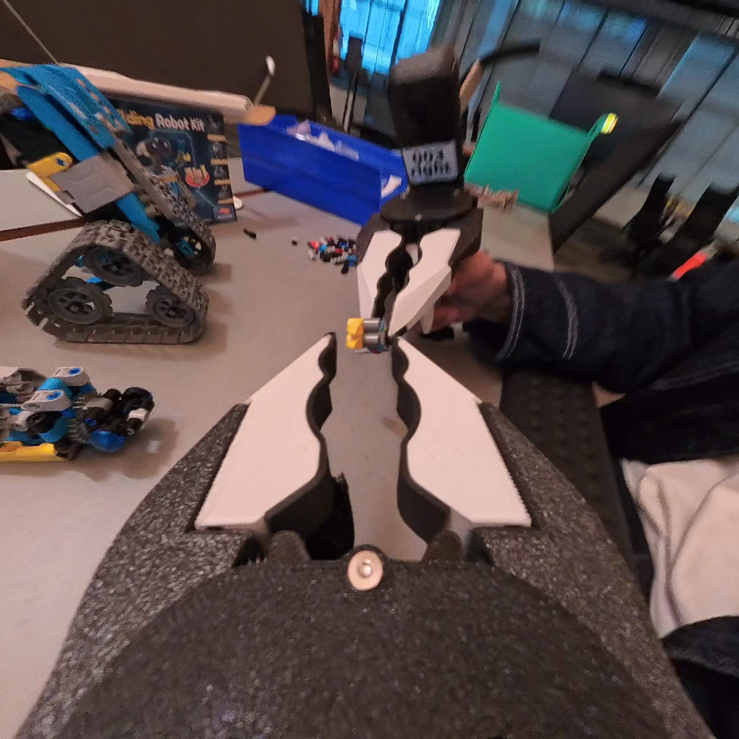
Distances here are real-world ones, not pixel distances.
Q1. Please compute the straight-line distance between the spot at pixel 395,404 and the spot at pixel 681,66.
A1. around 731.0 cm

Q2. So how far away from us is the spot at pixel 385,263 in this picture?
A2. around 21.1 cm

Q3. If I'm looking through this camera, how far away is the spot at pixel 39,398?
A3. around 15.1 cm

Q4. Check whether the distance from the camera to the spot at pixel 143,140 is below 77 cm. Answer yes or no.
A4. yes

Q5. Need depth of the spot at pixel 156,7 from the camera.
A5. around 32.1 cm

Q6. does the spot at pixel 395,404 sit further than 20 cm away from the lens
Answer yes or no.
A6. yes

